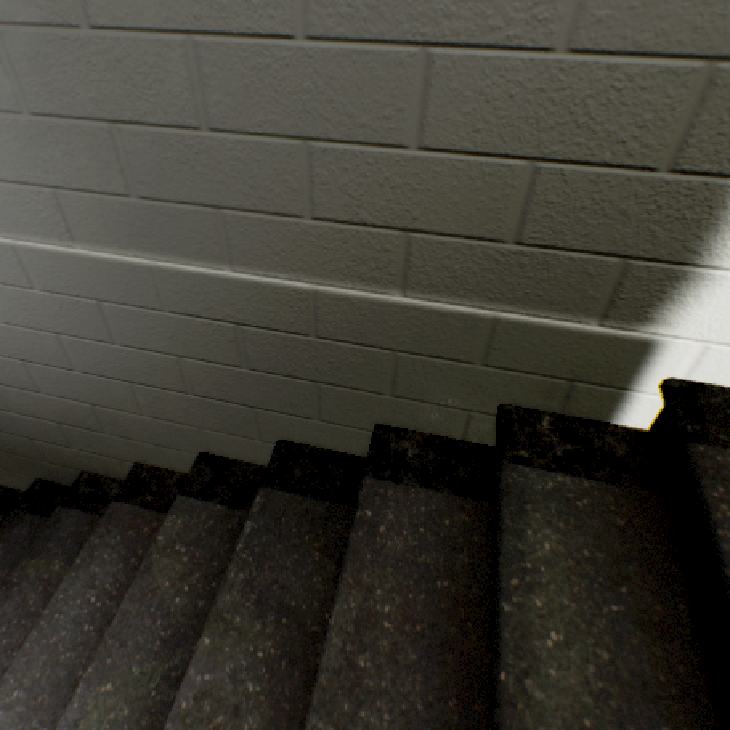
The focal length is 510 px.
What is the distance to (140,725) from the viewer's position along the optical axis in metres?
1.26

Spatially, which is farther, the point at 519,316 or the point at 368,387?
the point at 368,387

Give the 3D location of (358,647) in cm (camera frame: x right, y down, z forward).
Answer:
(-2, 55, 108)

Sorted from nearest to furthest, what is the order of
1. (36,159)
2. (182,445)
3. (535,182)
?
(535,182) → (36,159) → (182,445)

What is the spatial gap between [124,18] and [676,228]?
1.02 metres

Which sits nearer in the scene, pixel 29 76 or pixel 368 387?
pixel 29 76

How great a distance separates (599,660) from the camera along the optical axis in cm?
93

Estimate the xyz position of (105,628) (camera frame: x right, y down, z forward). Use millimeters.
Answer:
(-778, 772, 1552)

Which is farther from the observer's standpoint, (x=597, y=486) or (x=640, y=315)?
(x=597, y=486)

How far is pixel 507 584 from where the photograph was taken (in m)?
1.00

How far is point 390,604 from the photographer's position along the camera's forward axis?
1139 mm

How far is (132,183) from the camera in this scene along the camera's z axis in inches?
41.0

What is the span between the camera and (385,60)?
30.9 inches

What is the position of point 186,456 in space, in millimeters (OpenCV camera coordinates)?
(-641, 317, 1826)

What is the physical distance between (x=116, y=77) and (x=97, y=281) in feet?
1.85

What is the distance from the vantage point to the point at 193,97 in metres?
0.88

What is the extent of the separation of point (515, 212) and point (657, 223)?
0.76 feet

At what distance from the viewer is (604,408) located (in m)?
1.25

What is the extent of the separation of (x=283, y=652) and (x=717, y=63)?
4.48ft

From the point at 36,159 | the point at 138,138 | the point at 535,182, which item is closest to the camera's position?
the point at 535,182

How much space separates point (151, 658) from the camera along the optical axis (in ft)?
4.44

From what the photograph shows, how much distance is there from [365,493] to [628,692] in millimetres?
615

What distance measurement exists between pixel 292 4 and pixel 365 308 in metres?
0.62
